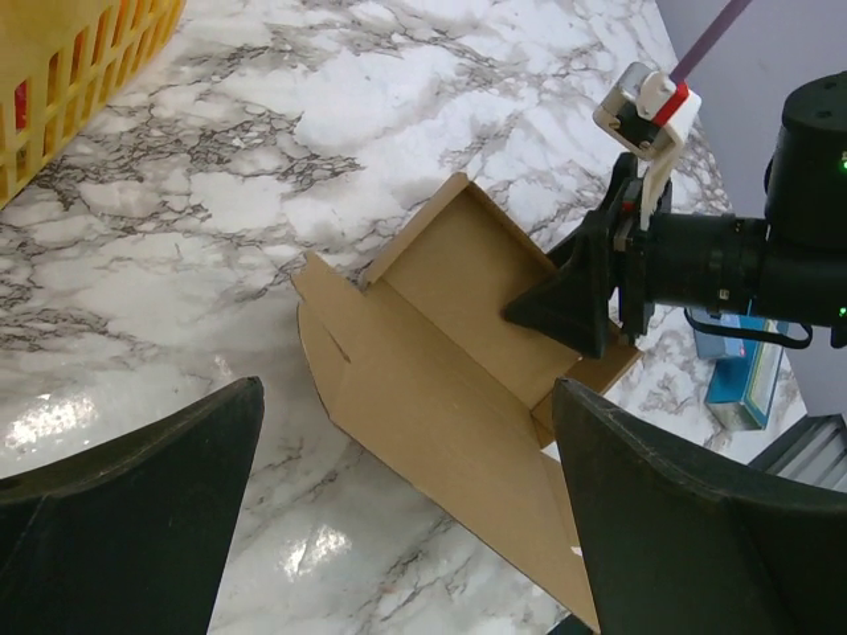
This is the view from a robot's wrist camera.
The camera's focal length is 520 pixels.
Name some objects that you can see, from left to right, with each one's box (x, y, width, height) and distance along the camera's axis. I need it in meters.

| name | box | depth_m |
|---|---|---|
| yellow plastic basket | [0, 0, 185, 208] | 0.206 |
| blue box | [691, 310, 55, 50] | 0.565 |
| blue box | [705, 316, 82, 115] | 0.538 |

